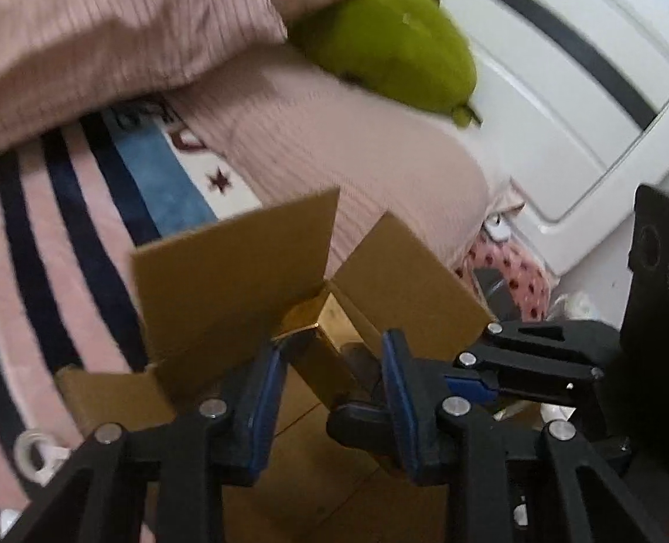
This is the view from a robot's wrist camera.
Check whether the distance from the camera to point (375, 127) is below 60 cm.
yes
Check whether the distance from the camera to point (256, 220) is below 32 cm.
yes
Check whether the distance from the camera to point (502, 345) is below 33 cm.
yes
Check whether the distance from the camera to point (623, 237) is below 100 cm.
yes
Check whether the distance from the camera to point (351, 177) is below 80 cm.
yes
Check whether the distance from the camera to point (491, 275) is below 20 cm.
no
